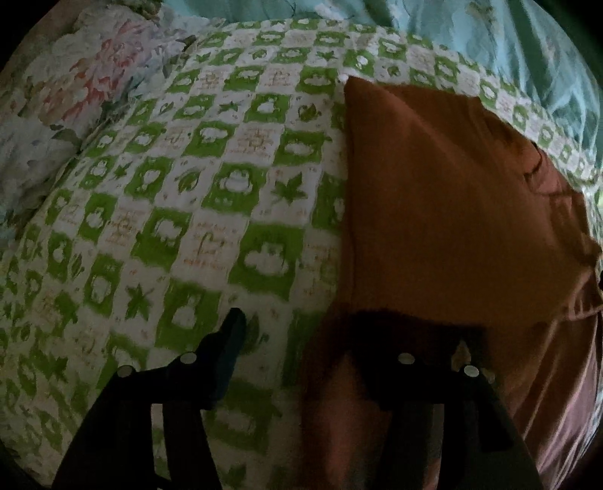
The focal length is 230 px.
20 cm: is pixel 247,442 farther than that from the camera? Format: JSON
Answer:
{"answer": false}
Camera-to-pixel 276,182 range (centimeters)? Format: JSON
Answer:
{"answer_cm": 15.8}
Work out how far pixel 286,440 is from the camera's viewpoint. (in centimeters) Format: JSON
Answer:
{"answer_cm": 9.7}
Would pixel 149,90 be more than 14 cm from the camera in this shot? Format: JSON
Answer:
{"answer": true}
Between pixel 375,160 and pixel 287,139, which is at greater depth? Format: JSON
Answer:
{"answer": "pixel 287,139"}
